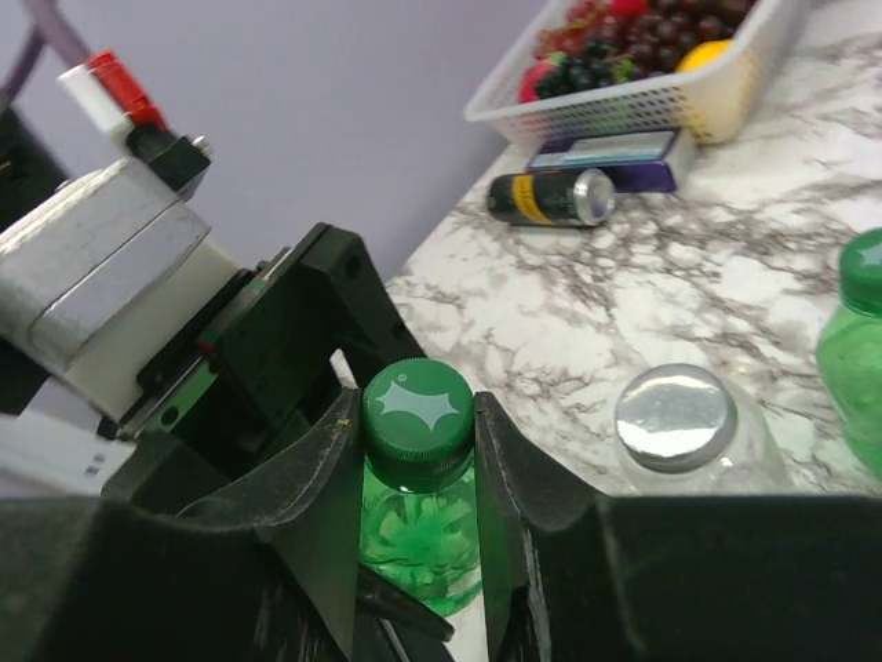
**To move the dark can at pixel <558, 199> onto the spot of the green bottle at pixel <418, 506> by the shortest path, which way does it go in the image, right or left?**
Left.

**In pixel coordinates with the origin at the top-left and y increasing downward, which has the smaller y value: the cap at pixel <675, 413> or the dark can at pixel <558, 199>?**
The dark can.

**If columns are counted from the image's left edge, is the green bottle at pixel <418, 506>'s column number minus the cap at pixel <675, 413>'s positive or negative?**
Negative.

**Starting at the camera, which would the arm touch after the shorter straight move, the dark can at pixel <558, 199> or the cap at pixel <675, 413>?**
The cap.

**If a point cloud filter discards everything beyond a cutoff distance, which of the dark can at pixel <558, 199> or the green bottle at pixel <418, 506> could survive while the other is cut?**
The green bottle.

